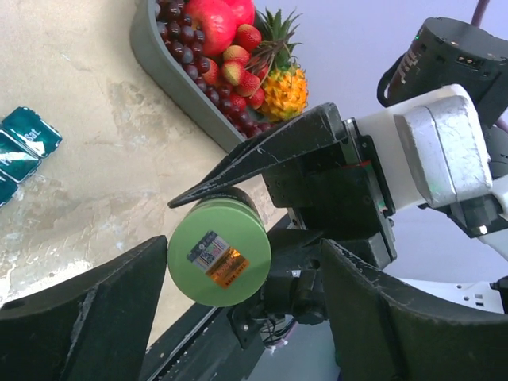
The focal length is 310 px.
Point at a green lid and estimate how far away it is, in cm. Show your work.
Pixel: (219, 254)
Edge pixels: (168, 252), (270, 252)
Apparent size = 270 - 168 = 102 px
Actual size ≈ 4.8 cm
Distance from the camera = focal length * actual size / apparent size = 310 * 4.8 / 102 = 14.6 cm
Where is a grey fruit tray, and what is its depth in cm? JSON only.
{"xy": [152, 55], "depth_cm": 35.8}
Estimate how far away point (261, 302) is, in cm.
51.7
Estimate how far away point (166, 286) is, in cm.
38.2
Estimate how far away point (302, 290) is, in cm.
47.1
